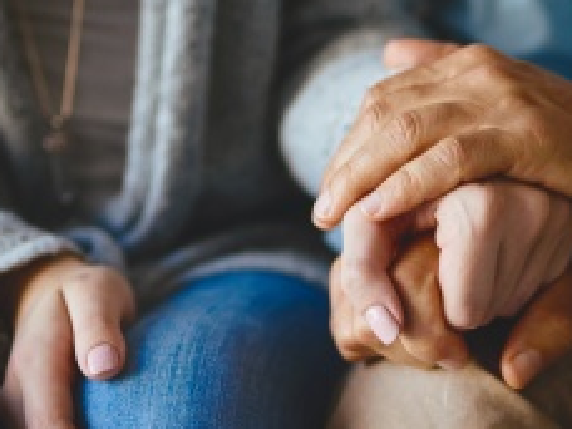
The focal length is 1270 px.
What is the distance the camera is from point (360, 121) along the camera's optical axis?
733 mm

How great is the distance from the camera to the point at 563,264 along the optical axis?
2.38 ft

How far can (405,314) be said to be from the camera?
0.69 meters

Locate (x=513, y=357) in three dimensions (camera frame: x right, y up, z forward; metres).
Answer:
(0.12, -0.08, 0.69)

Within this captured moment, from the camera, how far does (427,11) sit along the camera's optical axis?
3.27ft

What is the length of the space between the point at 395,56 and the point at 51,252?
247 millimetres

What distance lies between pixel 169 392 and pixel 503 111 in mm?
242

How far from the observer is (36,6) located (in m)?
0.98

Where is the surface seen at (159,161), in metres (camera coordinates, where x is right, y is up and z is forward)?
(-0.09, 0.04, 0.93)

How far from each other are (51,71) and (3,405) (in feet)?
1.00

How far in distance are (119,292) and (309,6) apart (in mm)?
285

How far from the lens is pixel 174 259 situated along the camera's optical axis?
0.93m

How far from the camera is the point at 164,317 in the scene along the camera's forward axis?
805mm

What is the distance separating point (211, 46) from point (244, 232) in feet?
0.46

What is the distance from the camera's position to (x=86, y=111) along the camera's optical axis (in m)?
0.99

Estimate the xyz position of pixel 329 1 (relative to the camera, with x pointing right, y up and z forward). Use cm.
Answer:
(3, 16, 96)

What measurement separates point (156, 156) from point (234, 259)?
0.09 metres

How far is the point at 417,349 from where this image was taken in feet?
2.25
